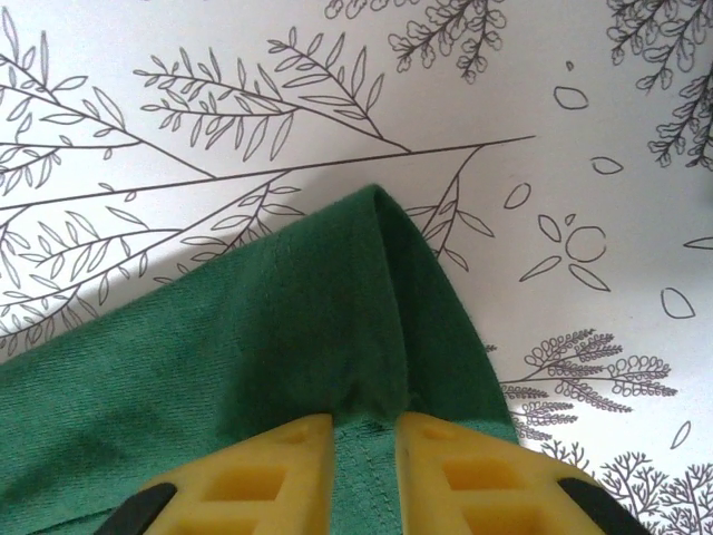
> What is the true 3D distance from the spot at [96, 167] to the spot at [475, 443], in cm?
about 9.2 cm
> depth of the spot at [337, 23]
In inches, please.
about 3.2 in
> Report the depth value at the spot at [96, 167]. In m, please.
about 0.090 m
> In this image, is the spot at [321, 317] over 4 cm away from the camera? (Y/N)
Y
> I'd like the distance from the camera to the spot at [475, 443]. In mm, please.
about 74 mm
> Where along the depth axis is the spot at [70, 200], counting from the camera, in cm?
about 9.2 cm
